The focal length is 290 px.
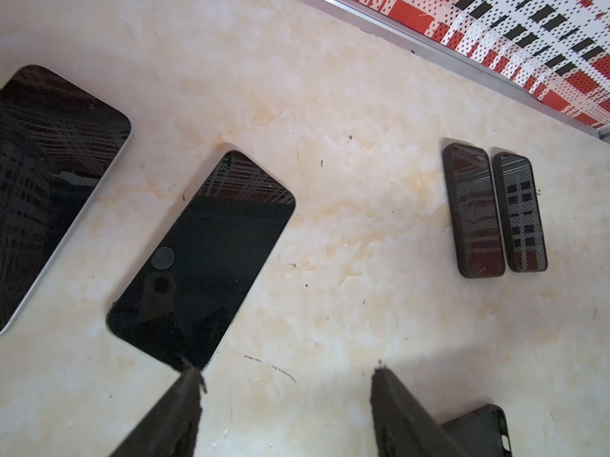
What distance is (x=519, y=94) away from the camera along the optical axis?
517 mm

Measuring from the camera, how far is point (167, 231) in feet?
0.66

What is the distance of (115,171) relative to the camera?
7.48 inches

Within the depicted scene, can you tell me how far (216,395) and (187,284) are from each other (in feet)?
0.24

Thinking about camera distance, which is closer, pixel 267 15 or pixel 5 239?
pixel 5 239

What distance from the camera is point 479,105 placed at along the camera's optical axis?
0.42 m

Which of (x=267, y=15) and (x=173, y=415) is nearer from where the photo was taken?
(x=173, y=415)

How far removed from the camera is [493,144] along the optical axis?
42.0 cm

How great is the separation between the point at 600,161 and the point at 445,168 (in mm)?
455

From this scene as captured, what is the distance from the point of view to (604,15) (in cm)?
41.2

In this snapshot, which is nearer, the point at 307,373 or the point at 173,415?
the point at 173,415

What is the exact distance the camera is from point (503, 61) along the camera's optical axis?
19.10 inches

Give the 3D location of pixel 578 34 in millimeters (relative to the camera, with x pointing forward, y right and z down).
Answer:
(442, 398, -266)

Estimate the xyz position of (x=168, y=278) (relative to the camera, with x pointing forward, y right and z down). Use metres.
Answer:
(0.188, -0.091, 0.031)

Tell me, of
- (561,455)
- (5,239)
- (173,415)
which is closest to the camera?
(173,415)

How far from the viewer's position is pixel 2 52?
0.17 meters

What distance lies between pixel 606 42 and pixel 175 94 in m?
0.62

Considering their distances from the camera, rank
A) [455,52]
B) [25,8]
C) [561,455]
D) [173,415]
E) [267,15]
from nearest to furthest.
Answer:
[173,415]
[25,8]
[267,15]
[561,455]
[455,52]

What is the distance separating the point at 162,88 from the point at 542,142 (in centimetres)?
56.1

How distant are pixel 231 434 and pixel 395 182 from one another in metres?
0.26

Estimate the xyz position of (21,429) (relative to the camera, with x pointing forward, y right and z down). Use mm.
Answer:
(149, -154, 102)

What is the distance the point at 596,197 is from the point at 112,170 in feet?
2.42

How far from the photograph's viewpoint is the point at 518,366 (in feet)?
1.18
